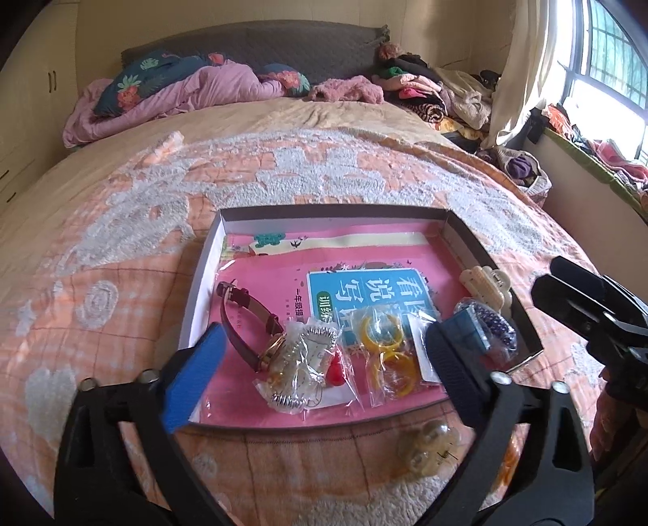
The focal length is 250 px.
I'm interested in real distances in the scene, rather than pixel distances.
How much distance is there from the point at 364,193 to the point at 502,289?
10.13 inches

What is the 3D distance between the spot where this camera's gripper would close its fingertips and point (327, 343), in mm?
39

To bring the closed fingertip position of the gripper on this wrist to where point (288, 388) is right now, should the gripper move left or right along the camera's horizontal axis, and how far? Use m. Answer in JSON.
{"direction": "left", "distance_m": 0.022}

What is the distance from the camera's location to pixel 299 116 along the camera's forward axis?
0.804 m

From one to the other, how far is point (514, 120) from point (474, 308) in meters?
1.683

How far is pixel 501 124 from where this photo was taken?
1.129 m

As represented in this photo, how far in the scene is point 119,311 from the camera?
190 mm

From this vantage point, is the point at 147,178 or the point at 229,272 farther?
the point at 147,178

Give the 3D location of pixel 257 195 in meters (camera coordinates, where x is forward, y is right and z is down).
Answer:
(0.355, -0.098, -0.092)

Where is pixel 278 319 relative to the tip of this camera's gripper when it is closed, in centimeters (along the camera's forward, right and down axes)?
(6.7, -3.6, 1.6)

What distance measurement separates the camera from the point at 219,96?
3.306ft

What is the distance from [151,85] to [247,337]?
1377mm

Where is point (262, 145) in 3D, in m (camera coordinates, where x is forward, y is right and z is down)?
(0.528, -0.141, -0.261)

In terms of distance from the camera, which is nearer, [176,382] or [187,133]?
[176,382]

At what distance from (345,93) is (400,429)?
1439mm

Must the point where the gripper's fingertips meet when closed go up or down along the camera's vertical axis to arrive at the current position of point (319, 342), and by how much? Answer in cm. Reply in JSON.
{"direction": "down", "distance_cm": 2.3}

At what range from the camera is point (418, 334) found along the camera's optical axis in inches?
7.53

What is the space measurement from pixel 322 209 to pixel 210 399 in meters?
0.229

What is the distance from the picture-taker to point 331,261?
265mm

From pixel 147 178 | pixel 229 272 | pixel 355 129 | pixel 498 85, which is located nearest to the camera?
pixel 229 272

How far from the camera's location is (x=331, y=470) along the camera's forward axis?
123mm

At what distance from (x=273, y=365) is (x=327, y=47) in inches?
78.88

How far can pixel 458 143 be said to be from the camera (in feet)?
4.420

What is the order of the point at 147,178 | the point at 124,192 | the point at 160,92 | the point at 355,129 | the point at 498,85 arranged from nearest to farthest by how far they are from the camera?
1. the point at 124,192
2. the point at 147,178
3. the point at 355,129
4. the point at 160,92
5. the point at 498,85

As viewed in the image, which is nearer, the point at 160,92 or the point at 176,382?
the point at 176,382

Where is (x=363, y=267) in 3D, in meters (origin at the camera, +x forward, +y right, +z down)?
(0.261, 0.042, 0.010)

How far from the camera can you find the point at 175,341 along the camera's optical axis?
180mm
